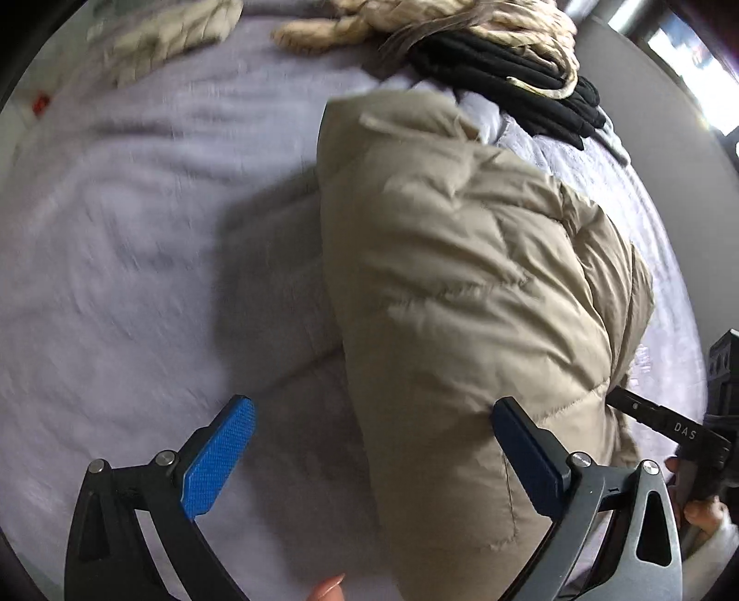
(1) Are the camera and point <416, 209> separated by more than 0.1 m?
Solution: yes
(2) With point <445, 531> as zero, what's the depth of point <350, 140>? Answer in meters. Just the number.
Solution: 0.060
(3) Need the closer of point <466, 199> and point <333, 519> to the camera.
Solution: point <466, 199>
(4) Is point <205, 459> set back farther from the camera than point <391, 81>?
Solution: no
(5) Report the point-to-point distance between point <205, 459> and point <391, 81>. Answer in meters. Just the number.
Solution: 0.449
